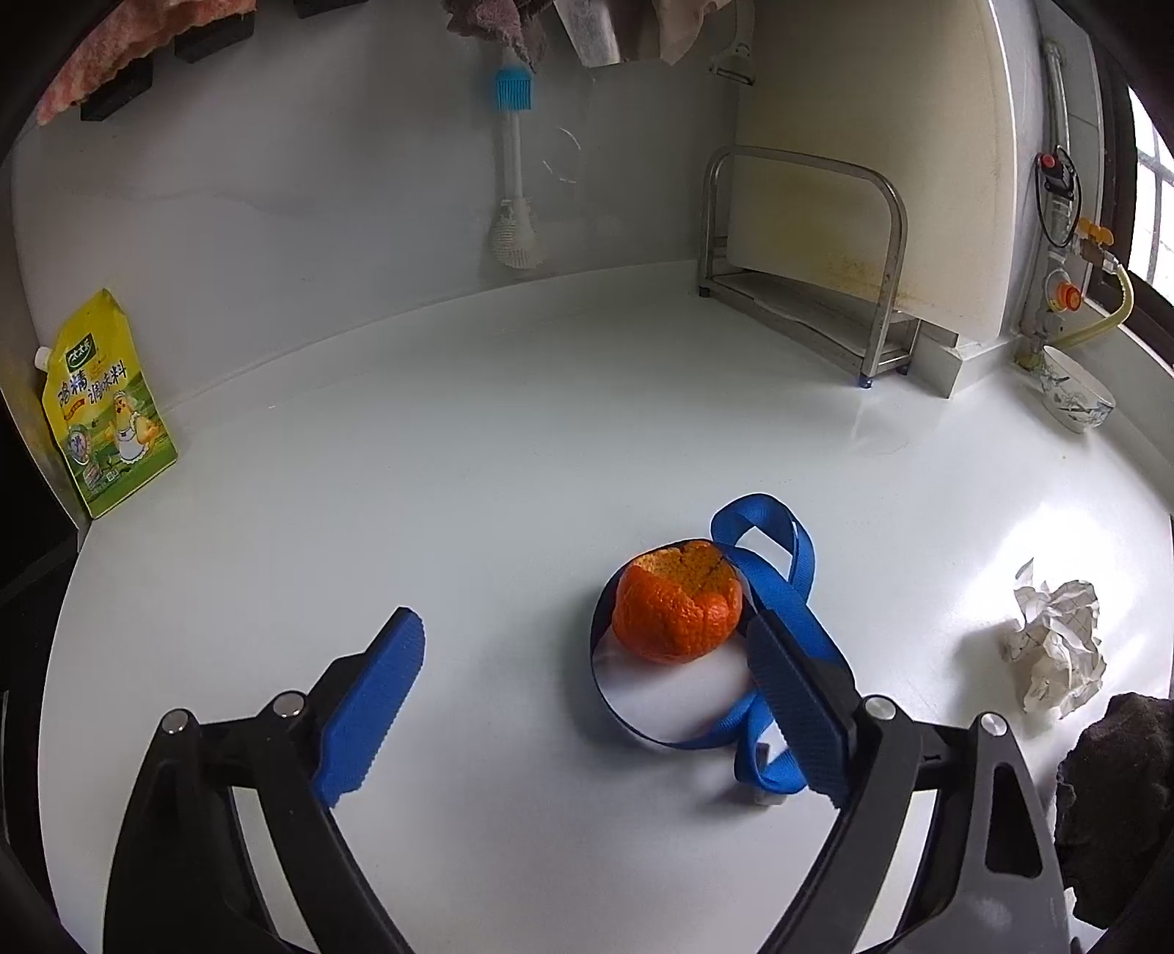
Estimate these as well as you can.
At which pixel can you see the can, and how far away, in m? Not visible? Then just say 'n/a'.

n/a

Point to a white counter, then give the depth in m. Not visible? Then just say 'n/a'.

476,456, 0.247 meters

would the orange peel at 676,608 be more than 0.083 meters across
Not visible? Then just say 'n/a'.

nope

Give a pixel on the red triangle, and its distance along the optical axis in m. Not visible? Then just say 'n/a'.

n/a

